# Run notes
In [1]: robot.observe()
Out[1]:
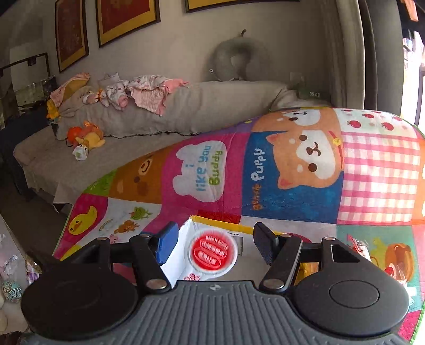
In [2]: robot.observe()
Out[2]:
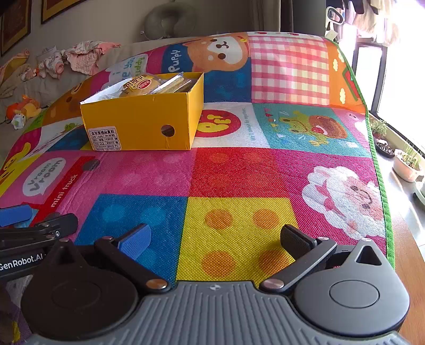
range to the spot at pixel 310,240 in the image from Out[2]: 9.5 centimetres
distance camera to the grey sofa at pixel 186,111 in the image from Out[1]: 103.9 centimetres
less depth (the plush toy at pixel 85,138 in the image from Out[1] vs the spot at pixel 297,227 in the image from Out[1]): the spot at pixel 297,227 in the image from Out[1]
